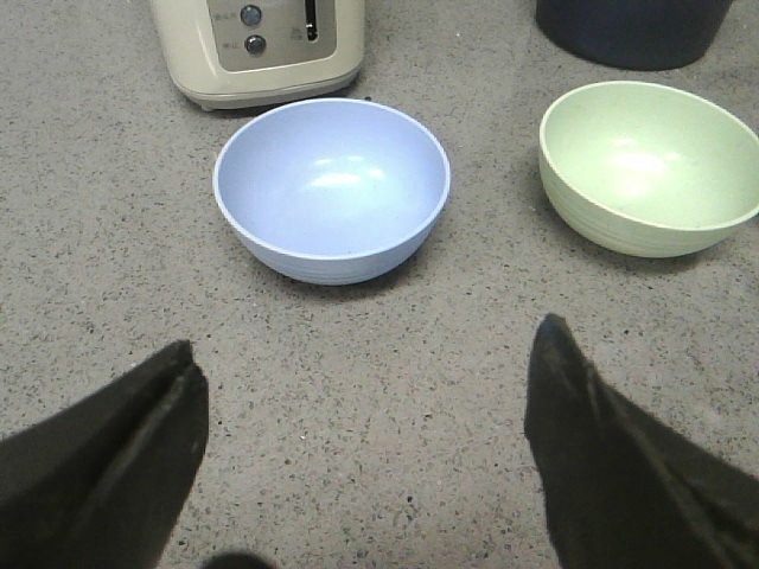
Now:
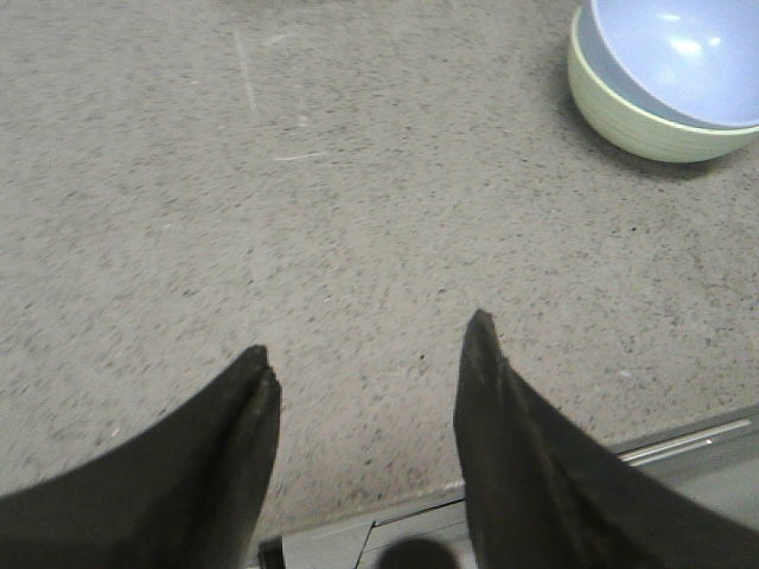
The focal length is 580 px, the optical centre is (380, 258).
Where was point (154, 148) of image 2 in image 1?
[123, 281]
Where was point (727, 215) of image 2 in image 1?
[722, 309]
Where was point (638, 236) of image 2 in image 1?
[632, 339]
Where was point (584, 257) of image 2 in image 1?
hidden
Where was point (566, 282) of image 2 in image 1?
hidden
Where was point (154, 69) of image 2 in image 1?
[126, 199]
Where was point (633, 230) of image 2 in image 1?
[626, 333]
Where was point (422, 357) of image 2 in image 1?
[411, 497]
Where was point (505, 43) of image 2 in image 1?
[477, 147]
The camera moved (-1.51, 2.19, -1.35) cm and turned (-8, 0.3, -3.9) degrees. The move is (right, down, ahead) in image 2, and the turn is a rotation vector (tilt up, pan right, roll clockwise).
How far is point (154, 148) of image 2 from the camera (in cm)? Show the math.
Match in image 1: (123, 281)
Lens distortion: small
With the camera's turn undone = (123, 281) rotated by (8, -0.3, 3.9) degrees = (120, 182)
Shift in x = 120 − 154 = -34 px
Pixels from centre = 120 − 380 = -260 px
Depth = (focal length × move right − pixels from centre × move ahead) ÷ shift = (580 × (-1.51) − (-260) × (-1.35)) ÷ (-34) = (-875.8 − 351) ÷ (-34) = -1226.8 ÷ (-34) = 36.1 cm
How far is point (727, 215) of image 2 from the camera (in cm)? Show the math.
Match in image 1: (722, 309)
Lens distortion: small
With the camera's turn undone = (722, 309) rotated by (8, -0.3, 3.9) degrees = (715, 251)
Shift in y = 251 − 215 = 36 px
Pixels from centre = 251 − 258 = -7 px
Depth = (focal length × move down − pixels from centre × move ahead) ÷ shift = (580 × 2.19 − (-7) × (-1.35)) ÷ 36 = (1270.2 − 9.45) ÷ 36 = 1260.75 ÷ 36 = 35.0 cm
